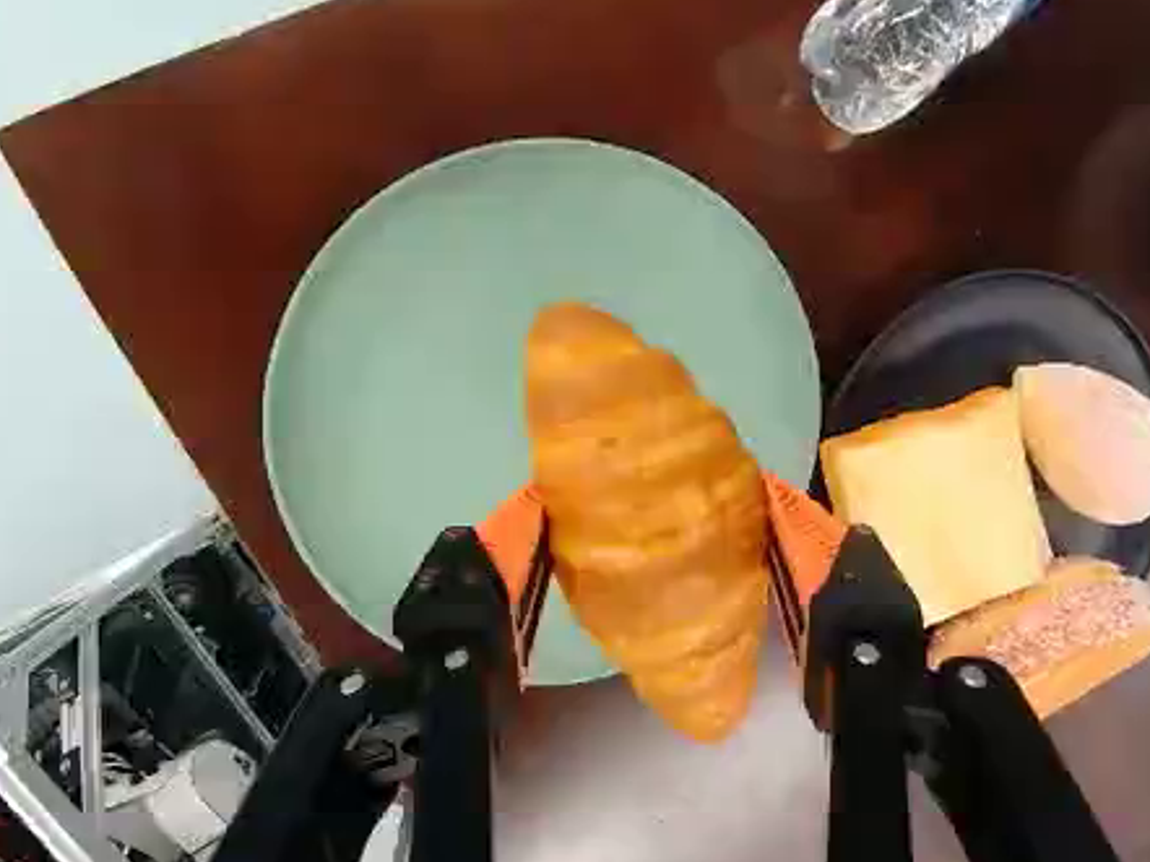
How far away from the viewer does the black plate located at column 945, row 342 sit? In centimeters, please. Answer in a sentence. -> From the viewpoint of this photo, the black plate located at column 945, row 342 is 36 cm away.
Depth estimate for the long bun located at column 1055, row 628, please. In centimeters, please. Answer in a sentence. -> The z-distance from the camera to the long bun located at column 1055, row 628 is 33 cm.
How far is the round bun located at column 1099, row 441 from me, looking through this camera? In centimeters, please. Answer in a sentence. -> Measured from the camera, the round bun located at column 1099, row 441 is 33 cm away.
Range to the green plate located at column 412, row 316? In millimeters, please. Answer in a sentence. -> The camera is separated from the green plate located at column 412, row 316 by 282 mm.
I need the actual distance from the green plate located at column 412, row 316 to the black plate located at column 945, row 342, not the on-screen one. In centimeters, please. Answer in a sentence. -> The actual distance between the green plate located at column 412, row 316 and the black plate located at column 945, row 342 is close to 28 cm.
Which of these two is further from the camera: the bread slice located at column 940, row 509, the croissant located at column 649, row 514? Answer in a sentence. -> Measured from the camera, the farther of the bread slice located at column 940, row 509 and the croissant located at column 649, row 514 is the bread slice.
